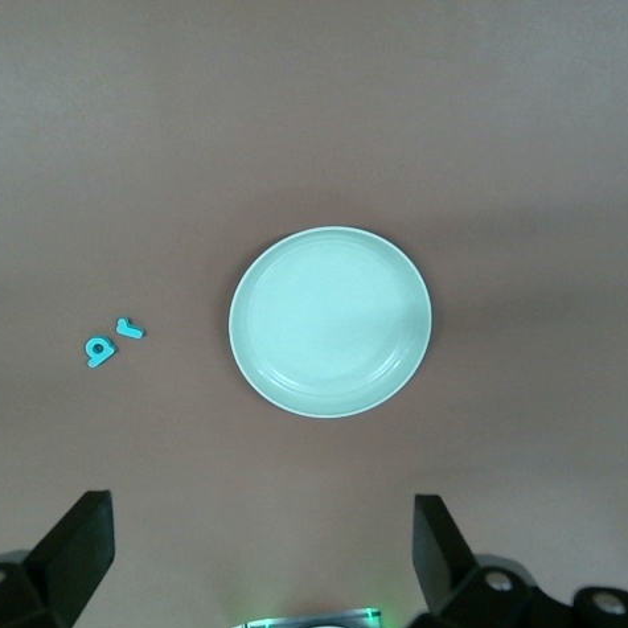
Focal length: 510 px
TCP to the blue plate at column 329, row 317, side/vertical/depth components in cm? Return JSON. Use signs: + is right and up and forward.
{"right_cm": 4.2, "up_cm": 2.0, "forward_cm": 36.1}
